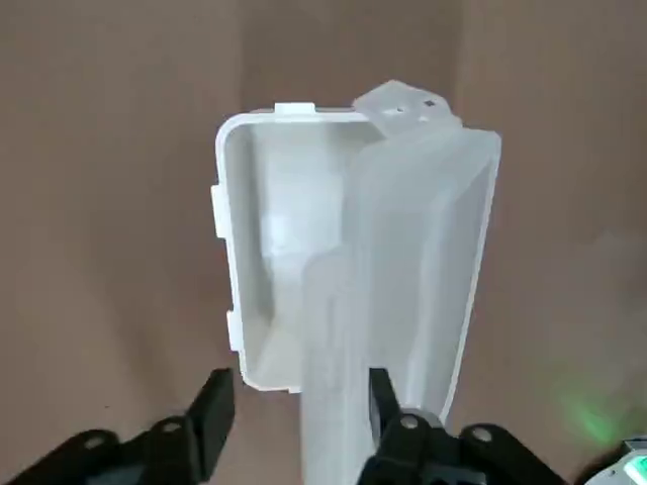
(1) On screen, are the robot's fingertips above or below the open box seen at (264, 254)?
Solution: below
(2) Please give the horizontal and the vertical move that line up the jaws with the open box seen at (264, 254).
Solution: 1.9 in to the left and 0.8 in up
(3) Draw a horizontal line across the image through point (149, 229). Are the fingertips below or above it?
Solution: below
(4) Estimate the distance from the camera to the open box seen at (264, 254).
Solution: 14.5 in
